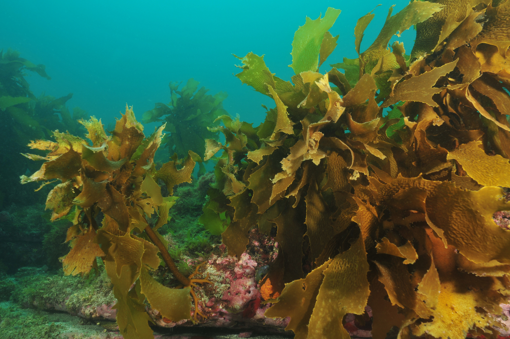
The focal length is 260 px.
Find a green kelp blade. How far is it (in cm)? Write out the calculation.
Location: (311, 41)
Opposite edges: (294, 72), (329, 7)
Size in the image = sqrt((329 - 294)^2 + (72 - 7)^2) = 74 px
True size: about 20.4 cm
Depth = focal length * true size / size in the image = 260 * 20.4 / 74 = 71.7 cm
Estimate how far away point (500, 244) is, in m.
0.441
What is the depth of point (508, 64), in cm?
64.8
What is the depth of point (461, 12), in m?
0.652
